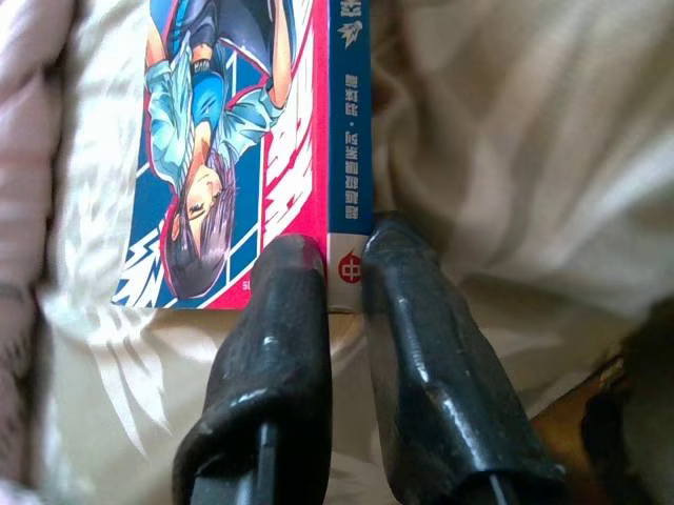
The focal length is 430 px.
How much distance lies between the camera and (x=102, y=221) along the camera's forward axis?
0.248 m

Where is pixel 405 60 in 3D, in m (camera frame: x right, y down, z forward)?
(0.019, -0.046, 0.104)

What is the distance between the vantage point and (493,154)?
3.79 inches

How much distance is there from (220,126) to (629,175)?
0.135m

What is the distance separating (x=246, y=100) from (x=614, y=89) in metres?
0.113

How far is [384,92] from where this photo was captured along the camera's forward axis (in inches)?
4.13

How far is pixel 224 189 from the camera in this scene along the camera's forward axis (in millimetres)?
157

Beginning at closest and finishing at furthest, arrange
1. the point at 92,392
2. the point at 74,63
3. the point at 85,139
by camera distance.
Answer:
the point at 92,392
the point at 85,139
the point at 74,63

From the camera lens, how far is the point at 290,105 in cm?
12.7

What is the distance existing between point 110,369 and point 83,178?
0.457 feet

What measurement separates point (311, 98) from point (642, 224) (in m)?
0.081

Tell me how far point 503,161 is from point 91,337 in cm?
22.4

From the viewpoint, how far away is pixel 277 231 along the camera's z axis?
0.123 meters

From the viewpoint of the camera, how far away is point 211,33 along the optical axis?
176 mm

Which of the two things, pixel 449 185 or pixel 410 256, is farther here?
pixel 449 185

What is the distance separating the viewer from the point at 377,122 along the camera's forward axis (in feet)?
0.348

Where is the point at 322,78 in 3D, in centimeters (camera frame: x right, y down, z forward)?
(-0.2, -4.0, 9.9)

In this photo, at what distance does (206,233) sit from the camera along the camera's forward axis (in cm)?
16.3

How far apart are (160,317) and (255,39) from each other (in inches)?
4.94

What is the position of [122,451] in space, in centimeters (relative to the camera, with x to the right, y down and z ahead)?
(-9.4, 9.2, 18.9)

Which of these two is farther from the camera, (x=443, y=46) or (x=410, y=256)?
(x=443, y=46)

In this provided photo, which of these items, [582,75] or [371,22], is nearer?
[582,75]

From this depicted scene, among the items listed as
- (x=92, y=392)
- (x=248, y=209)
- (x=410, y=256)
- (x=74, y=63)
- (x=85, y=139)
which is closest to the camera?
(x=410, y=256)
